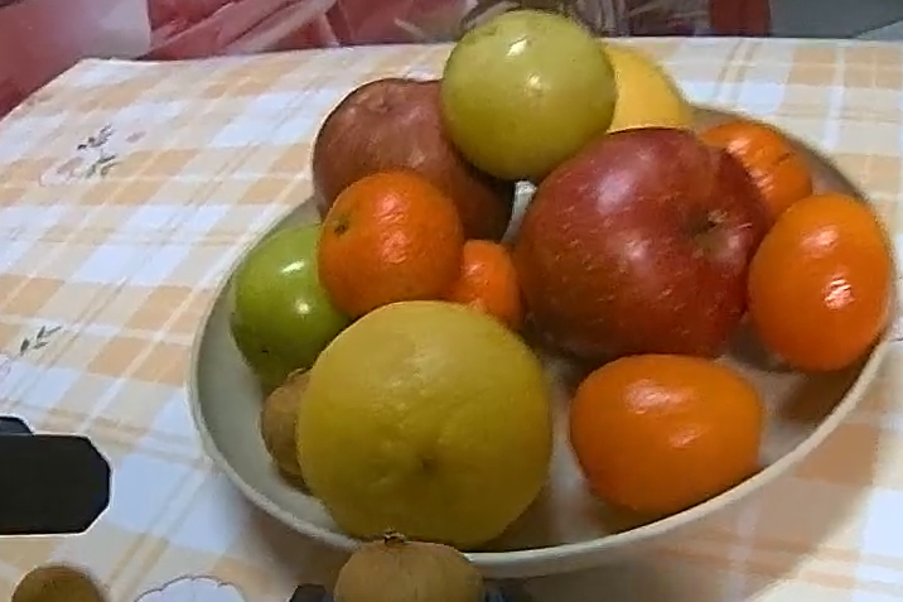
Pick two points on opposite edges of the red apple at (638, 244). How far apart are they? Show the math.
True size: about 6.1 cm
Endpoints: (513, 251), (761, 238)
Size in the image = sqrt((761 - 513)^2 + (251 - 238)^2) = 248 px
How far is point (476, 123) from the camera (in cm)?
23.8
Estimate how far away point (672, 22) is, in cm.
90.1
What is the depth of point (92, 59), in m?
0.641
